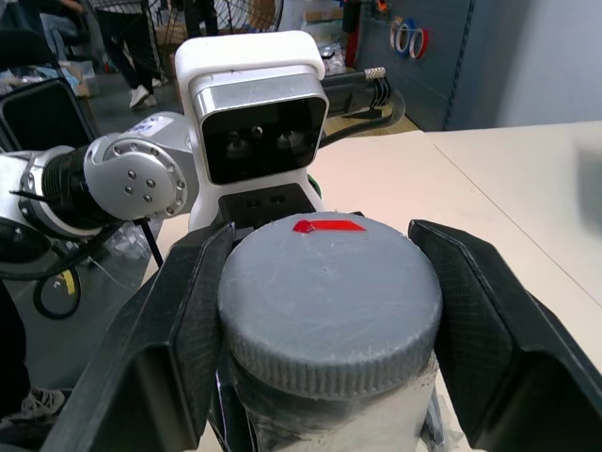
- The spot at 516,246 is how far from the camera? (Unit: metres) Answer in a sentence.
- From where the picture was taken, the spot at 516,246 is about 0.371 m away.
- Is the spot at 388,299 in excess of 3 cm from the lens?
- yep
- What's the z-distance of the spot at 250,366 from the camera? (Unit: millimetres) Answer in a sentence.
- In camera coordinates, the spot at 250,366 has a depth of 69 mm.
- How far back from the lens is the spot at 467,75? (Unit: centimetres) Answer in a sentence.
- From where the picture was taken, the spot at 467,75 is about 93.6 cm away.
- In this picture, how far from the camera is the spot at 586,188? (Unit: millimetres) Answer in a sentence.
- The estimated depth of the spot at 586,188 from the camera is 456 mm.
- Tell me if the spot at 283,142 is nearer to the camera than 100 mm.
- nope
